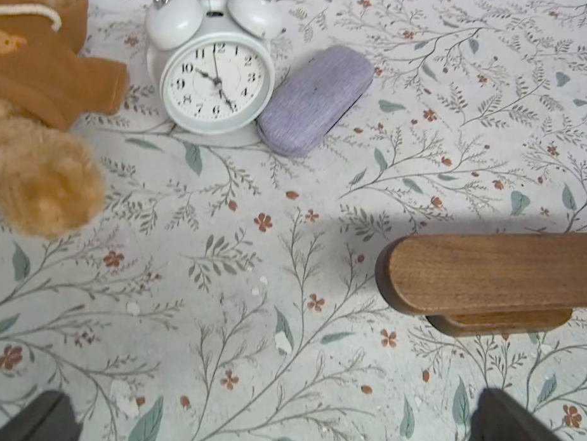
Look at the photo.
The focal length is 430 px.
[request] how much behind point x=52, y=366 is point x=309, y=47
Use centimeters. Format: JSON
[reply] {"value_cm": 18.3}
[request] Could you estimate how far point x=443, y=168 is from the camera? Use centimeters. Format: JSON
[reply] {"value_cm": 42.8}
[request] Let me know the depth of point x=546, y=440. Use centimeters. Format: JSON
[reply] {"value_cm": 8.4}
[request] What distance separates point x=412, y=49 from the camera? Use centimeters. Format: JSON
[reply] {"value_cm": 50.6}
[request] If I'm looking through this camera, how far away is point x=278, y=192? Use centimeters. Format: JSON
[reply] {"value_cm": 38.6}
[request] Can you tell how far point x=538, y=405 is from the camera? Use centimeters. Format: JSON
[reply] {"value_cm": 33.7}
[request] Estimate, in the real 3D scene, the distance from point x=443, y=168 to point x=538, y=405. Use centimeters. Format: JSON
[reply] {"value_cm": 20.1}
